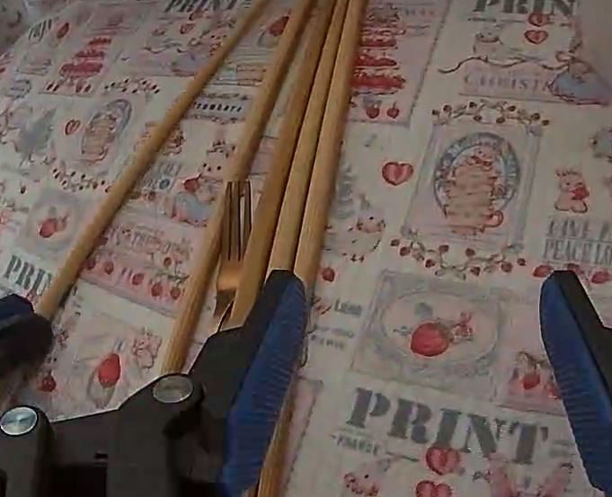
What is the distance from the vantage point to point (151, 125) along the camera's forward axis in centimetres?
24.0

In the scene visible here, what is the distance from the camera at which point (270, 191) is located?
194 millimetres

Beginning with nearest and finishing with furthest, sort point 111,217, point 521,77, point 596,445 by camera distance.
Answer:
1. point 596,445
2. point 521,77
3. point 111,217

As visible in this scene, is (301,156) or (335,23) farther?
(335,23)

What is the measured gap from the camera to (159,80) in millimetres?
254

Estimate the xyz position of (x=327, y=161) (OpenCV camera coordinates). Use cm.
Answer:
(0.7, -3.0, 18.9)

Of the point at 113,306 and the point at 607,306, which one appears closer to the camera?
the point at 607,306

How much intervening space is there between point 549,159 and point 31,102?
282mm

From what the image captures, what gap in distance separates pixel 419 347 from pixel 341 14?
15.0 cm

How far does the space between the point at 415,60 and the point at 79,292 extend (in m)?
0.163

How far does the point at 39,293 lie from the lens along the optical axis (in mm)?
219

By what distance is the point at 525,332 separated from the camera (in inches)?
5.65

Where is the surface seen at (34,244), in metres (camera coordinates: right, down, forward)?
(-0.126, 0.004, 0.234)

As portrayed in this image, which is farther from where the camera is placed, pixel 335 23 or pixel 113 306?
pixel 335 23

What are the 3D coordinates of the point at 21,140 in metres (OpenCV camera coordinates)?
(-0.163, -0.051, 0.278)

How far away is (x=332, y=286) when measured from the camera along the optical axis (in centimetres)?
17.2

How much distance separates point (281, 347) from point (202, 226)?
4.04 inches

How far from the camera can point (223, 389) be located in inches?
3.51

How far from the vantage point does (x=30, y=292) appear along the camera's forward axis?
0.727ft

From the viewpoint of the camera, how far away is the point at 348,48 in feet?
0.692

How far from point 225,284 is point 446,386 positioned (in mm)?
79

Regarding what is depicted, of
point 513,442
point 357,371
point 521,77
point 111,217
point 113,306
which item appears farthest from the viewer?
point 111,217

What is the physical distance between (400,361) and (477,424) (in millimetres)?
29
